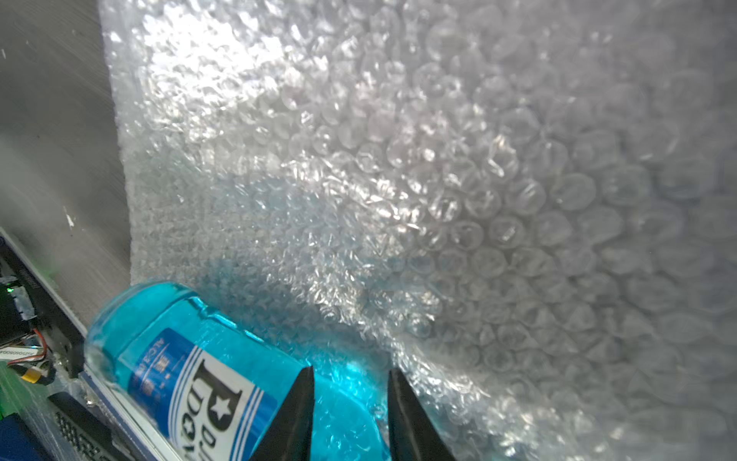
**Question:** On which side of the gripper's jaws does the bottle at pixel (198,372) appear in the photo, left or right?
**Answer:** Left.

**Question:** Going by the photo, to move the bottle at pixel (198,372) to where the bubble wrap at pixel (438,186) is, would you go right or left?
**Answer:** Right.

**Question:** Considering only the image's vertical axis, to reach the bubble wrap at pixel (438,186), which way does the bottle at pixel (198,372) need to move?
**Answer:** Up.

